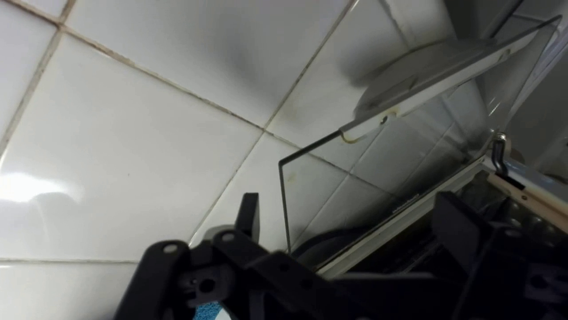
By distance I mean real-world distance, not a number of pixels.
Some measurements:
The distance of the spot at <197, 229> from the spot at <487, 134> is about three hundred eighty-four millimetres.
The range from the camera to the spot at <128, 158> is one hundred sixty-two millimetres.
The distance from the spot at <128, 158> to the spot at <480, 113> is three hundred sixty-four millimetres.
The real-world distance between the spot at <503, 54> and the spot at <529, 225> is approximately two hundred fifteen millimetres.
Measured from the camera, the closer of the spot at <197, 229> and the spot at <529, 225> is the spot at <197, 229>.
As for the spot at <337, 170> and the spot at <480, 113>, the farther away is the spot at <480, 113>.
The camera is separated from the spot at <487, 134> by four hundred seventeen millimetres.
